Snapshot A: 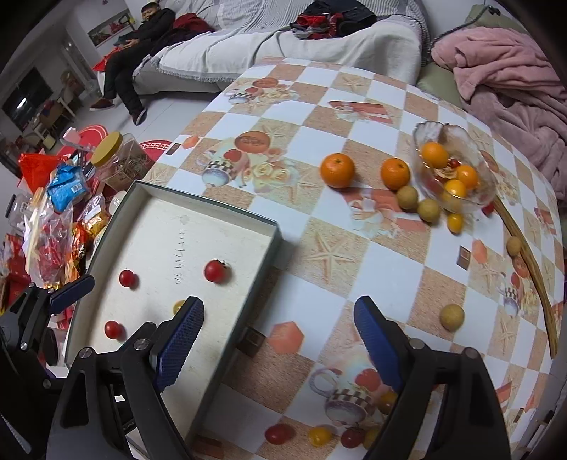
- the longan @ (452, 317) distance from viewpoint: 0.15 metres
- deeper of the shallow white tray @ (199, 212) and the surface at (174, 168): the surface at (174, 168)
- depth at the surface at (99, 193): 0.47 metres
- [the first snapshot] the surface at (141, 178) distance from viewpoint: 0.49 metres
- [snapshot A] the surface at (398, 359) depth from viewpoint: 0.06 metres
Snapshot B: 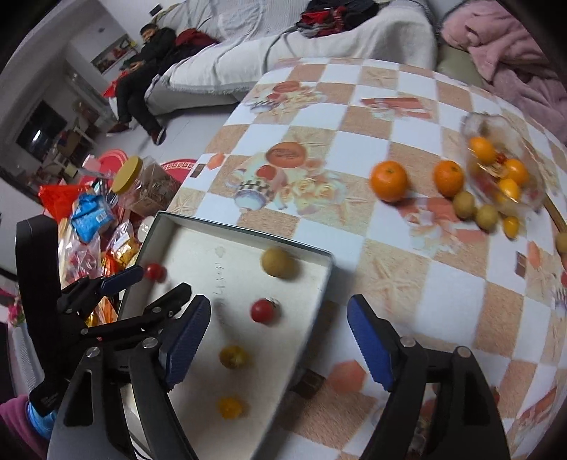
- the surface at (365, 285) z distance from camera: 0.17 metres
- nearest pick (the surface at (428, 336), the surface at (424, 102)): the surface at (428, 336)
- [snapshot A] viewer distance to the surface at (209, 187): 0.25 metres
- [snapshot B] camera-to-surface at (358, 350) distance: 0.15 metres
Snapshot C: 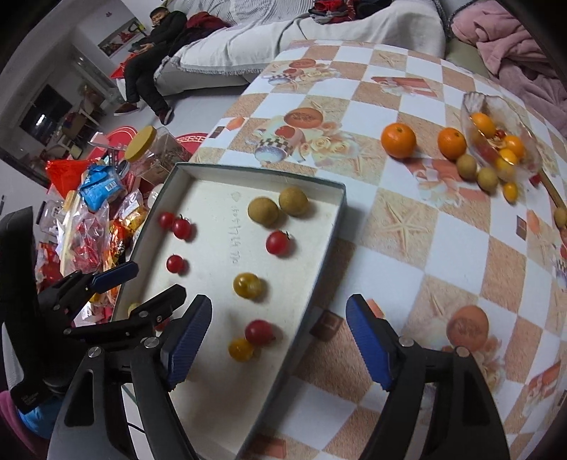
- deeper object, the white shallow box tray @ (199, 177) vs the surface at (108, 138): the surface at (108, 138)
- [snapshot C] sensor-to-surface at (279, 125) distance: 0.26 metres
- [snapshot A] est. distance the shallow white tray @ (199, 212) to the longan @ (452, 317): 0.29 metres
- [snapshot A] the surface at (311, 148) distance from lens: 0.26 metres
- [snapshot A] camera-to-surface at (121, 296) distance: 0.21 metres
